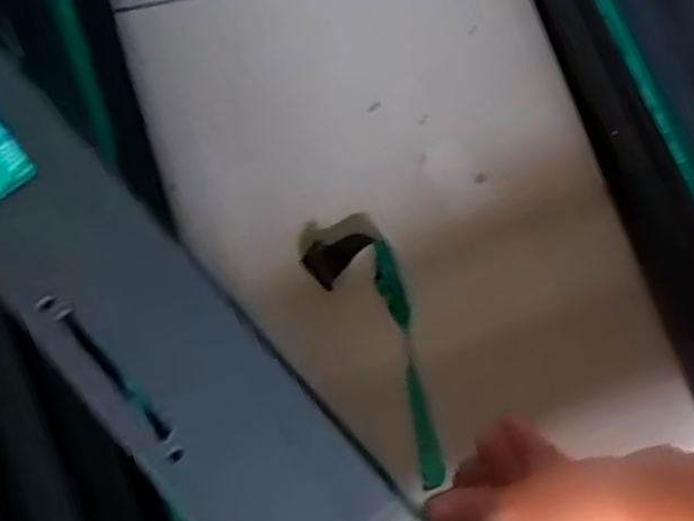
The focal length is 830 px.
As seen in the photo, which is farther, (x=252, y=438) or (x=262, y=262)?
(x=262, y=262)

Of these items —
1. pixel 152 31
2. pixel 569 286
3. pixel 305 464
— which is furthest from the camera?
pixel 152 31

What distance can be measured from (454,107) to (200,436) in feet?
2.100

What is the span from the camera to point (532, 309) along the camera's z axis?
864 millimetres

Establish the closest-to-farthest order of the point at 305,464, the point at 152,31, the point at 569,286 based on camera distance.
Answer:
the point at 305,464 < the point at 569,286 < the point at 152,31

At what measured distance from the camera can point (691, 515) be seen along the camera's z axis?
26.8cm

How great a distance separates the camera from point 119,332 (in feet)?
1.174

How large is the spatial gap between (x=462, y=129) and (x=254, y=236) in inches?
10.04

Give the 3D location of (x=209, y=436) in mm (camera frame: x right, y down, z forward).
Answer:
(-56, 72, 348)

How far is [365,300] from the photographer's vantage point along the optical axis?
0.870m

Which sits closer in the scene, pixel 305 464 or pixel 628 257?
pixel 305 464

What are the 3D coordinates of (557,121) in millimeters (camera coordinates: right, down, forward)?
(231, -153, 899)

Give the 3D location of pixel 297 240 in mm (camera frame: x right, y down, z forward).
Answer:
(-51, -21, 879)

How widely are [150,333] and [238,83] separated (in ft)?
2.059

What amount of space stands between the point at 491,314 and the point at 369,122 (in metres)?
0.250

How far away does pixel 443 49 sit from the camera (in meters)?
0.931

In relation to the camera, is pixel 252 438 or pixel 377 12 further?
pixel 377 12

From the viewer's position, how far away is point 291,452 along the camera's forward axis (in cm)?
34.7

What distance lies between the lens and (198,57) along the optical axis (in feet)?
3.126

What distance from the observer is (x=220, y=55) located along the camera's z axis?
949 mm

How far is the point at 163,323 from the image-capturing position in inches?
14.23

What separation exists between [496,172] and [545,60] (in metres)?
0.138

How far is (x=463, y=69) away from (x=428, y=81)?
4.1cm
